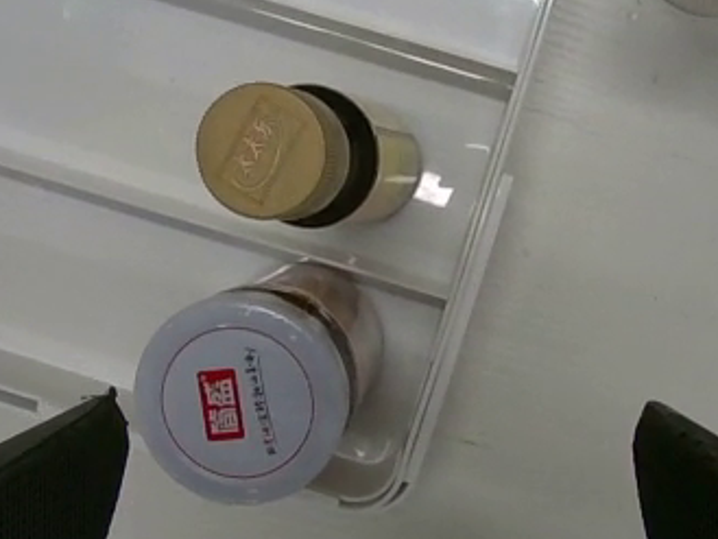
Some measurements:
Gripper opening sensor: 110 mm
Question: What distance is there between the spot seen at (289, 153) and point (129, 334)? Measure in millimeters. No need to be exact.
Answer: 196

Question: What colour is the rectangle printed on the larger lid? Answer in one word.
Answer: Red

Question: Say which is more distant from the camera: point (280, 326) or point (121, 160).
Answer: point (121, 160)

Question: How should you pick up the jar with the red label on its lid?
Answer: Grip it gently but firmly around its sides and lift it straight up out of the tray.

Question: Which is the more faraway one, point (129, 334) or the spot seen at (289, 153)?
Answer: point (129, 334)

Question: How far off is point (376, 265) from whoever took this picture? Measure in millimeters. No need to be exact.
Answer: 331

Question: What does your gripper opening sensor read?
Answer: 110 mm

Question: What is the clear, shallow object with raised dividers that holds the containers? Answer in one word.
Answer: Tray

